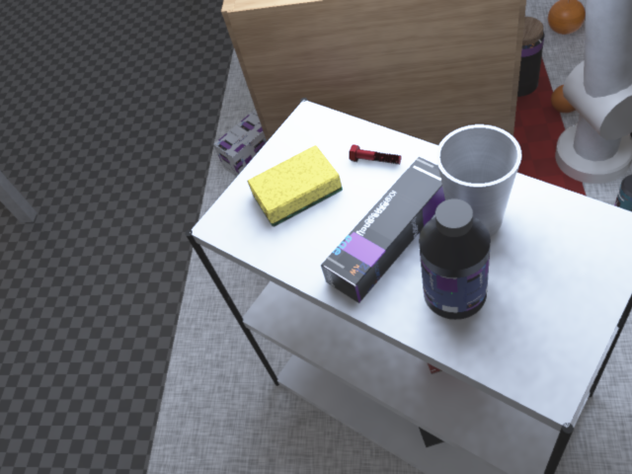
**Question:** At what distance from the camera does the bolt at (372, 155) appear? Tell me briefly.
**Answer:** The distance between the lens and the bolt at (372, 155) is 73.6 centimetres.

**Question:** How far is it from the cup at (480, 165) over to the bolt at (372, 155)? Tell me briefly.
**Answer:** Measured point to point, the cup at (480, 165) and the bolt at (372, 155) are 13.4 centimetres apart.

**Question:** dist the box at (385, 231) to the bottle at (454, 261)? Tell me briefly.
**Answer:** distance from the box at (385, 231) to the bottle at (454, 261) is roughly 11.9 centimetres

